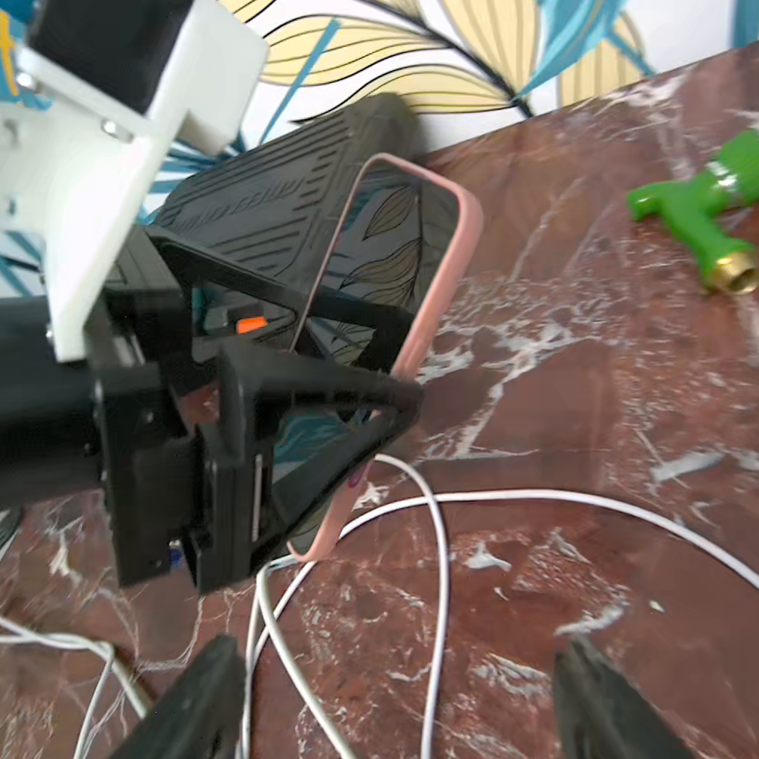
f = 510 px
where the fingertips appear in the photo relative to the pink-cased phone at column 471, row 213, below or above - Below.
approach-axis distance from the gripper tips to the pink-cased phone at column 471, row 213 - 12 cm.
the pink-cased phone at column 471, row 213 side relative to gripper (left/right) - Right.
